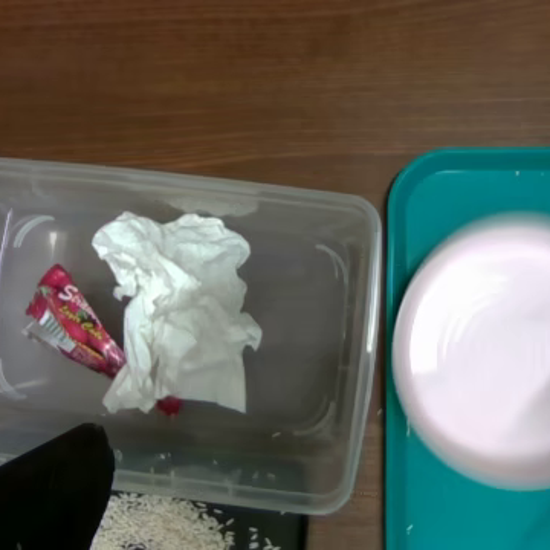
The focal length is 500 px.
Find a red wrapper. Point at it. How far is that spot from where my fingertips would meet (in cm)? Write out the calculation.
Where the fingertips would meet: at (346, 452), depth ≈ 9.5 cm
Red wrapper: at (66, 327), depth ≈ 35.2 cm
Ahead = object depth − fingertip depth = 35.2 − 9.5 = 25.7 cm
Right of the fingertips ≈ -20.3 cm
Down from the fingertips ≈ 0.3 cm
Total distance = √(ahead² + right² + down²) = √(25.7² + (-20.3)² + 0.3²) = 32.8 cm
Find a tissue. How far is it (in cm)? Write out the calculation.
Position in the image: (174, 260)
Opposite edges: (176, 220), (176, 396)
Size in pixels = 396 − 220 = 176 px
True size ≈ 12.5 cm
Depth = focal length × true size / size in pixels = 500 × 12.5 / 176 = 35.5 cm
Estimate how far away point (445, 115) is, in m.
0.40
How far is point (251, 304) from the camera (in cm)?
38.9
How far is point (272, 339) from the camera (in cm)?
38.7
